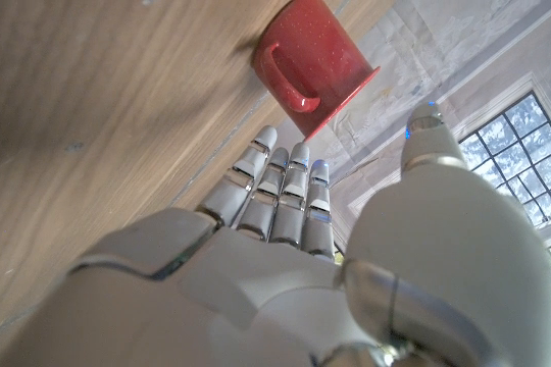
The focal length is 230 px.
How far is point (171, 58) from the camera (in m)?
0.13
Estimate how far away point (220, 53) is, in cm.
15.7
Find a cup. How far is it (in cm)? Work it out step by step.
Position in the image: (312, 67)
Endpoints: (272, 93), (345, 32)
Size in the image = √((345 − 272)² + (93 − 32)²) = 95 px
True size ≈ 7.3 cm
Depth = focal length × true size ÷ size in the image = 230 × 7.3 ÷ 95 = 17.7 cm
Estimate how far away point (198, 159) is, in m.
0.30
